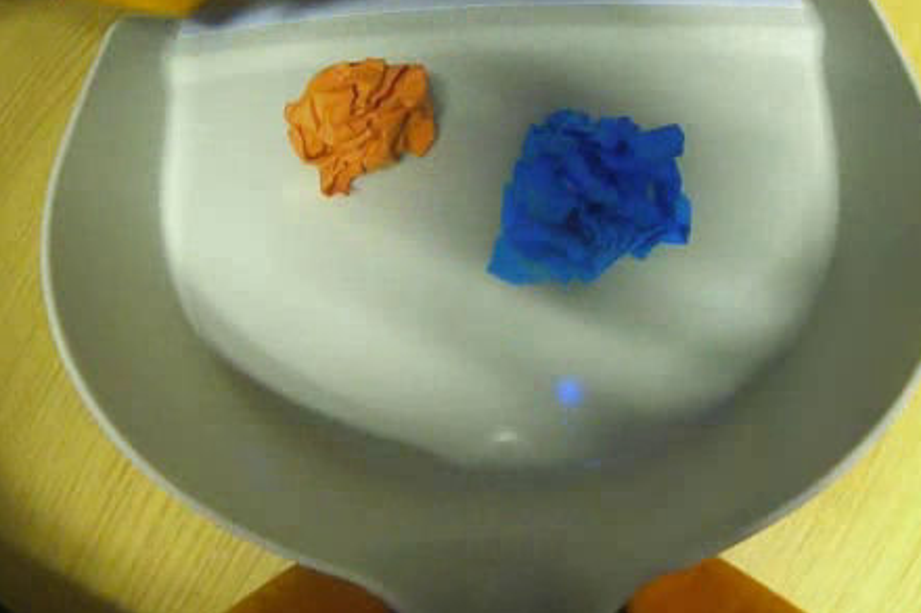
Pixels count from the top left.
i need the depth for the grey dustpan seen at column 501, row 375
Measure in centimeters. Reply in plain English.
From the lens, the grey dustpan seen at column 501, row 375 is about 16 cm away.

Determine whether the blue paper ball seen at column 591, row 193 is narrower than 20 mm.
no

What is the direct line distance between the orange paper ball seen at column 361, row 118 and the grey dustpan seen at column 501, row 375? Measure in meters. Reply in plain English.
The estimated distance from the grey dustpan seen at column 501, row 375 to the orange paper ball seen at column 361, row 118 is 0.08 m.

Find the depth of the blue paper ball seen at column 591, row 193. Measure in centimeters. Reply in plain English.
The blue paper ball seen at column 591, row 193 sits 16 cm from the camera.

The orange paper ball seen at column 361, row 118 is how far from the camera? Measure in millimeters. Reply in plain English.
The depth of the orange paper ball seen at column 361, row 118 is 175 mm.

